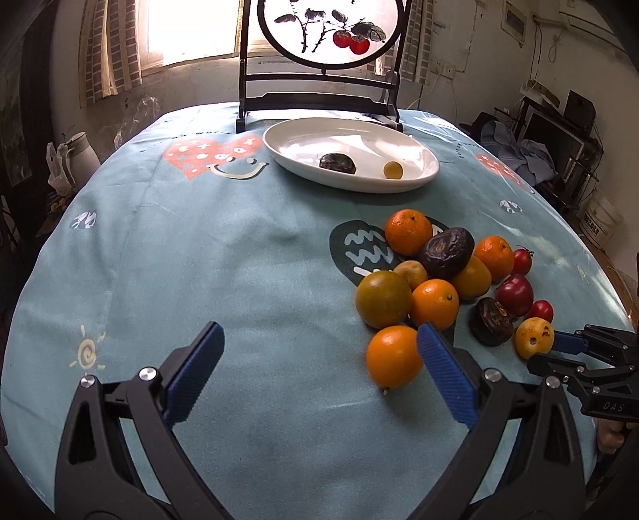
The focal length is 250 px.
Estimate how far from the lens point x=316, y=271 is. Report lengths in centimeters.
19.3cm.

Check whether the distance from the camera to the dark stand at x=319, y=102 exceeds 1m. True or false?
false

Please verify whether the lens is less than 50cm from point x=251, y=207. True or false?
true

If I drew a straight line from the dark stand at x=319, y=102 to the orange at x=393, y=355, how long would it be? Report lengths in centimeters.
Close to 52.2cm.

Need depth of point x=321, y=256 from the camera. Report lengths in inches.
Depth: 8.0in.

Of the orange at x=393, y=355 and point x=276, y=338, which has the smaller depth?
The orange at x=393, y=355.

